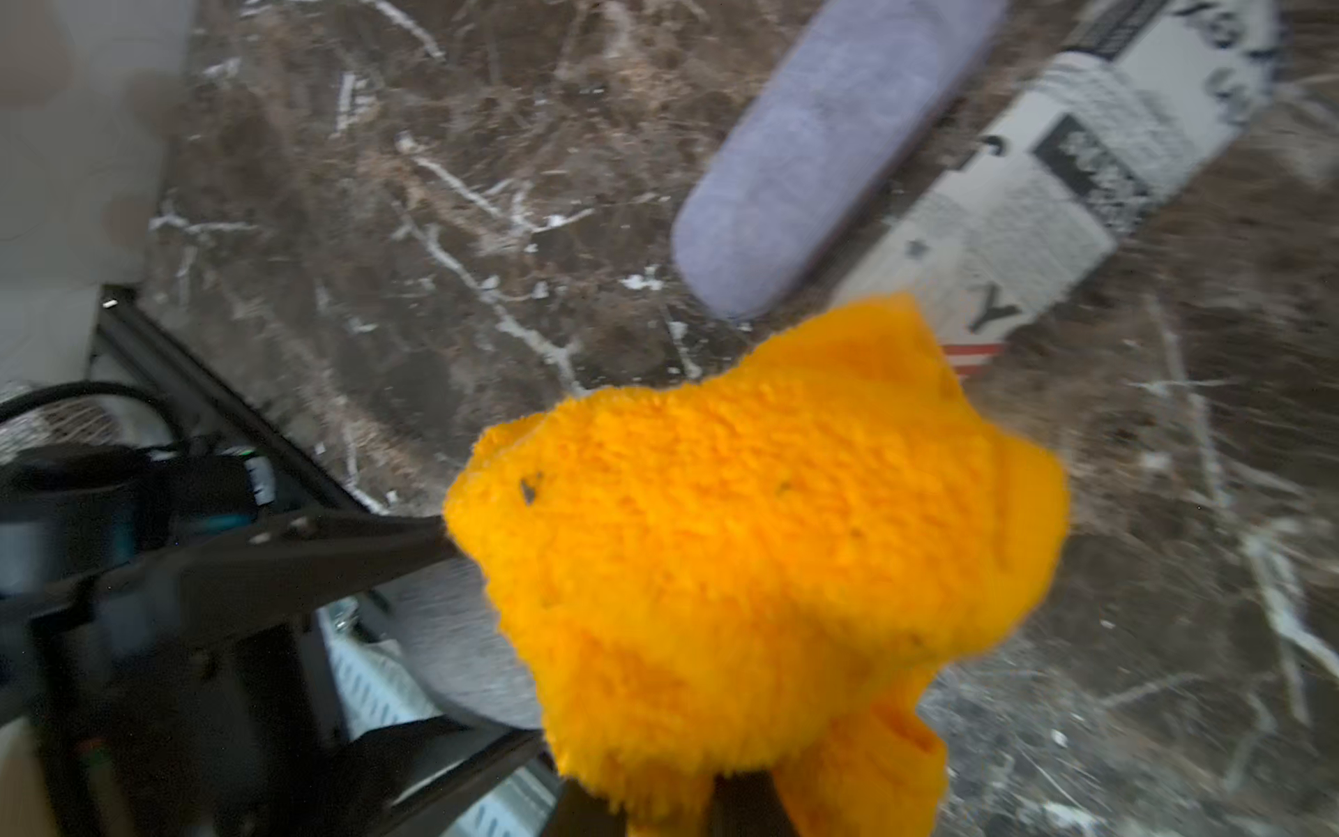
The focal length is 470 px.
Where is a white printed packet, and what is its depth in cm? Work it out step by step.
Location: (1049, 196)
Edges: (1006, 109), (1133, 229)
Span in pixels = sqrt((1133 - 1006)^2 + (229 - 109)^2) = 175 px
Actual span ≈ 5.8 cm
Depth = focal length * actual span / span in pixels = 470 * 5.8 / 175 = 15.6 cm
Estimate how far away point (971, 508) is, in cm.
6.4
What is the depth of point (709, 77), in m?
0.243
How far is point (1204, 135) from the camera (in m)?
0.153
